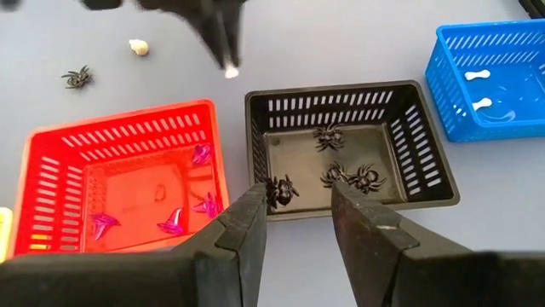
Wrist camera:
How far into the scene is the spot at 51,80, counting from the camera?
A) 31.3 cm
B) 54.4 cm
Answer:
A
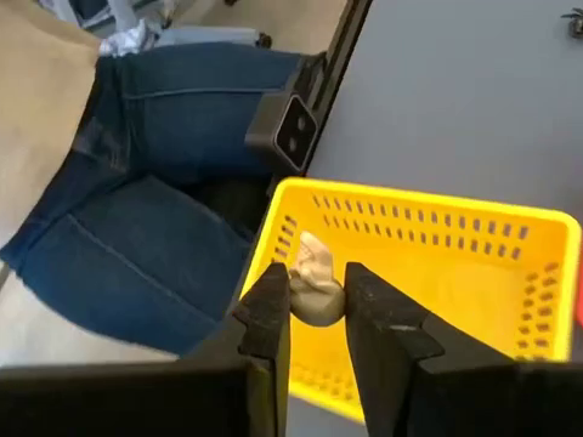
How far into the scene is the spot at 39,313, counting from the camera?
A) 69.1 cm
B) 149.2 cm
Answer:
B
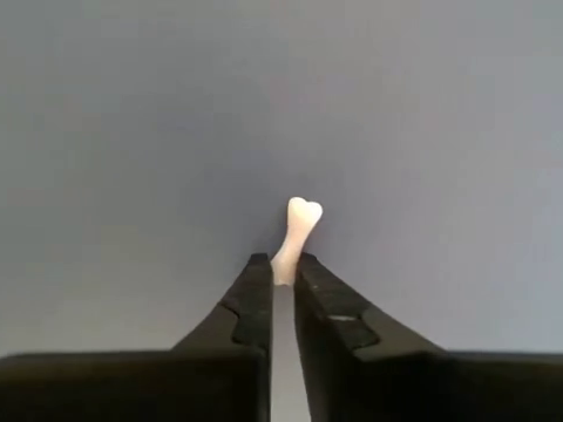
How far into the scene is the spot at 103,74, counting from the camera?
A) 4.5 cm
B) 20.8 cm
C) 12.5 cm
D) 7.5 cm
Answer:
D
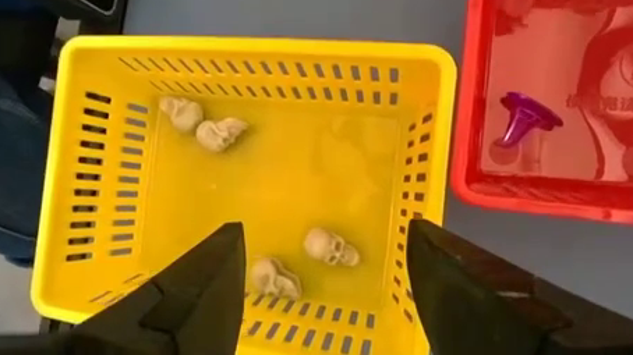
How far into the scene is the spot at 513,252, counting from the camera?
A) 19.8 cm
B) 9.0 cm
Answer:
A
